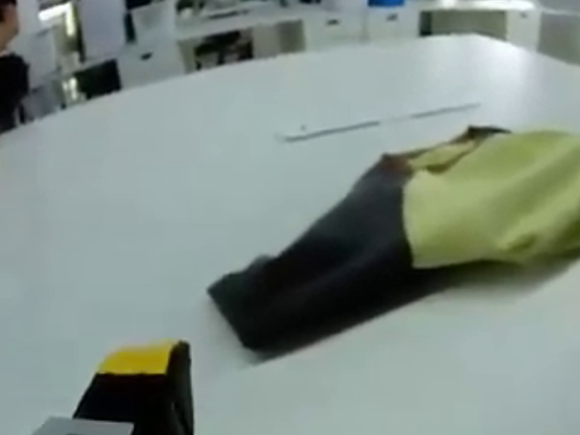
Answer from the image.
**Question:** If you stretched a string from point (398,18) straight to point (546,408), how long would it be?
**Answer:** Roughly 2506 millimetres in a straight line.

**Question:** what is distance between point (508,192) and point (277,109)
**Answer:** Close to 440 millimetres.

**Question:** Distance between point (324,228) and point (407,342) please
**Answer:** The distance is about 103 millimetres.

**Question:** Depth estimate for point (324,228), please.
**Answer:** About 277 millimetres from the camera.

**Question:** whats closer to the camera point (398,18) or point (407,342)
**Answer:** Closer: point (407,342)

**Question:** Has point (508,192) got more than 450 millimetres of space between it and the camera? Return a boolean.
**Answer:** false

**Question:** how far away is point (546,408) from the camera in this shot
**Answer:** 148 millimetres or so.

